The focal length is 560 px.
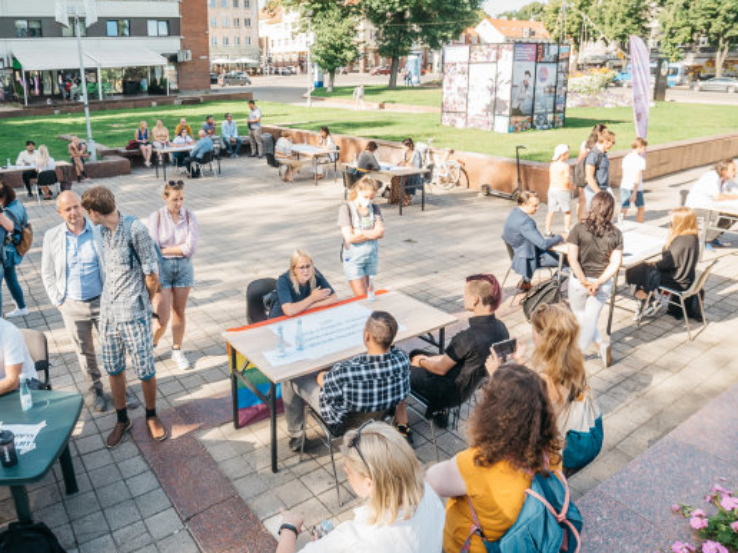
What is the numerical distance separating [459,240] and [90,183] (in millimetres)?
10172

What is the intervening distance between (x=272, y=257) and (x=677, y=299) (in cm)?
550

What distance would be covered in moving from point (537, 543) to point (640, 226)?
6770 mm

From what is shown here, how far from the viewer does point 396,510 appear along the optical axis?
93.9 inches

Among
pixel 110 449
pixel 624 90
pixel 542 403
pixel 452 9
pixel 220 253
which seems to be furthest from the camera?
pixel 452 9

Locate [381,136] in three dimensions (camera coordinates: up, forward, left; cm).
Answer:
(482, 1932, -26)

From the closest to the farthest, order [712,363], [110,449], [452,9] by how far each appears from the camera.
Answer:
1. [110,449]
2. [712,363]
3. [452,9]

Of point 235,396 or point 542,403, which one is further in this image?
point 235,396

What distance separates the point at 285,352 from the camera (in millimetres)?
4507

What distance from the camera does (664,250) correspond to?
7455 mm

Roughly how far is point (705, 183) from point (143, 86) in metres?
40.5

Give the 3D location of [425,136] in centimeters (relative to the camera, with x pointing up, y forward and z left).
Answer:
(479, 1947, -172)

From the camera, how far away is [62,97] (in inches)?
1440

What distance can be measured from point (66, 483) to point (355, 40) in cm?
4115

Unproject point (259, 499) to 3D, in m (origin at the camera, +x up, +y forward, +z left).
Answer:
(-1.65, 4.28, 0.85)

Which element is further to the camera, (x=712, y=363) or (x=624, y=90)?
(x=624, y=90)

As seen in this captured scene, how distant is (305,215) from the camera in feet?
39.2

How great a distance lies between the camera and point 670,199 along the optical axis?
14.3 meters

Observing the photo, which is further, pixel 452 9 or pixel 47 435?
pixel 452 9

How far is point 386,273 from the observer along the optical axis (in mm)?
8936

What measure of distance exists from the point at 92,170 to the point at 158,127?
7.75 ft

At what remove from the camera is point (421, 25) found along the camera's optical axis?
4288cm

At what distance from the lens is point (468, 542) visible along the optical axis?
3099 mm
